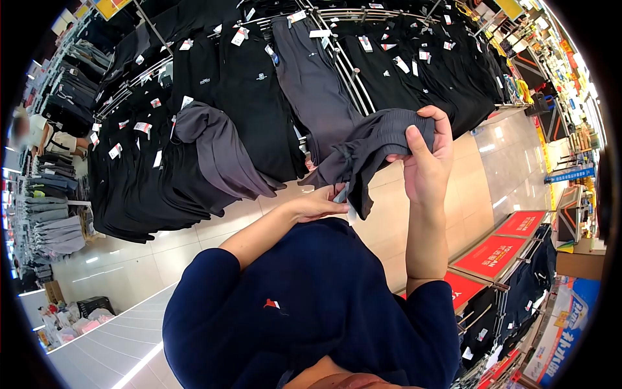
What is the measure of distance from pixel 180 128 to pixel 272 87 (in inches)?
16.39

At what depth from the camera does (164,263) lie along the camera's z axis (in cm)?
138.1

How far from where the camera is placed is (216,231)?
135.6cm

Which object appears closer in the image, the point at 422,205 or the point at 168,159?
the point at 422,205

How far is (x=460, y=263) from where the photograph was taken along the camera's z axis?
48.52 inches

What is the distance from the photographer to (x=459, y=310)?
0.796m

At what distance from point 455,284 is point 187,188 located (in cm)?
170.8

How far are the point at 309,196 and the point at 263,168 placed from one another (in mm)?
322

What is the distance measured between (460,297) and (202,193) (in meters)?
1.553

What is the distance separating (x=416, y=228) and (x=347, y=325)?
184 mm

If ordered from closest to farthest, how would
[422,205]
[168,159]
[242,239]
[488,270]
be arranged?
1. [422,205]
2. [242,239]
3. [168,159]
4. [488,270]

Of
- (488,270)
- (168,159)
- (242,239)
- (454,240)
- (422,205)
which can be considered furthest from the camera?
(454,240)

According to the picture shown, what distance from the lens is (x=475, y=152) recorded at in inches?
60.98

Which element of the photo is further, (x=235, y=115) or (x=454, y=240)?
(x=454, y=240)

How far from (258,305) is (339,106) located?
737mm

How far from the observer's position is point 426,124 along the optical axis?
0.205 m

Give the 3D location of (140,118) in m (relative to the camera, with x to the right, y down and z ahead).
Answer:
(-0.789, -0.360, 0.633)

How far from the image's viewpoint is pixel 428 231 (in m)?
0.267

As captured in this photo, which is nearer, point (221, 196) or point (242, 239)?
point (242, 239)

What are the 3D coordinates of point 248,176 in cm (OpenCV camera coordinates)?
(-21.1, -6.3, 68.3)

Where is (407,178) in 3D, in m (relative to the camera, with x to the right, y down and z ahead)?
(0.141, -0.023, 0.258)

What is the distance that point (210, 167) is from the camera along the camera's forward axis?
0.623m

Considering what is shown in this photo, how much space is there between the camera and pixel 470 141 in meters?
1.540
